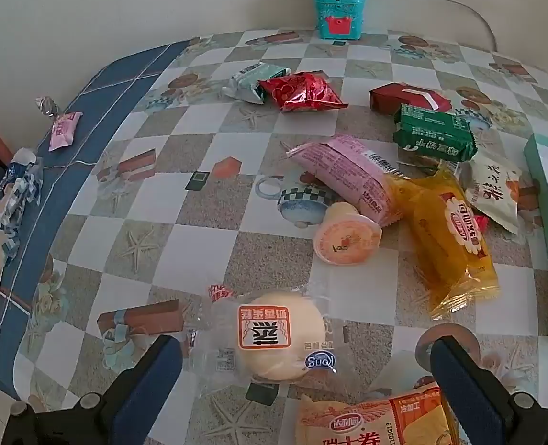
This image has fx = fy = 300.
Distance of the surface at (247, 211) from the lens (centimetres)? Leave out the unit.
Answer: 25.9
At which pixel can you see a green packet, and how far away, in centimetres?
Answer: (435, 136), 21.4 centimeters
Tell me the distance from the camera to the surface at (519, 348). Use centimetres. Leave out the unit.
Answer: 15.0
